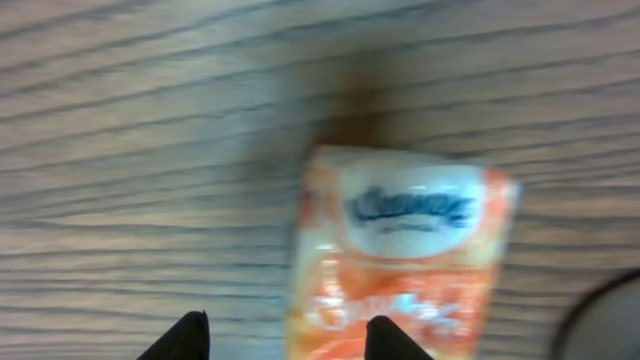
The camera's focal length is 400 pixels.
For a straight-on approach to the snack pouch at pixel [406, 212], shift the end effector 34 mm right and 16 mm up.
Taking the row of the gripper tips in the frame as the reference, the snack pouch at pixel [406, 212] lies above it.
